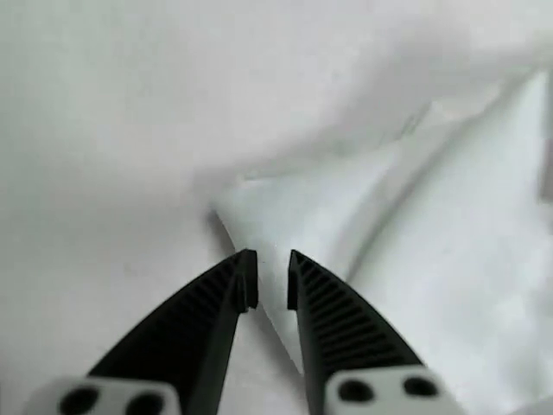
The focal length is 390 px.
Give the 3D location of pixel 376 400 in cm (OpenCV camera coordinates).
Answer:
(2.0, 3.6, 7.2)

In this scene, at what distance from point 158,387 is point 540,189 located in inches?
6.28

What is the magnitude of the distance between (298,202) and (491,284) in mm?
91

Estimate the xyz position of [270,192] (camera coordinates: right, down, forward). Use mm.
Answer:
(1, -4, 163)

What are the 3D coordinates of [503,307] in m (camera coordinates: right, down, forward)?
(0.104, 0.046, 0.173)

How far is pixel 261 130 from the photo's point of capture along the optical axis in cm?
15.3

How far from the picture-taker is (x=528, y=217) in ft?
0.530

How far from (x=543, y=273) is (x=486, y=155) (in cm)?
6.0

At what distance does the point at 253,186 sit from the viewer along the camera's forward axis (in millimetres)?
163

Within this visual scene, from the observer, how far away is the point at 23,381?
19.2cm

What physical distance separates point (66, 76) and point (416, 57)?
0.133 metres

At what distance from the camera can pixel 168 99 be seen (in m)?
0.154

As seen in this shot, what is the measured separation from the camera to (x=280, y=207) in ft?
0.536

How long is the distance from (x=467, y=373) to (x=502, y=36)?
145mm

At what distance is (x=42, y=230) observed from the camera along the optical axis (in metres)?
0.171

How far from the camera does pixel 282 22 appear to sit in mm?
143

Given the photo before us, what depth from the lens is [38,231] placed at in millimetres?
171

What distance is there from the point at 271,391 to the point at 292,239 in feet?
0.256
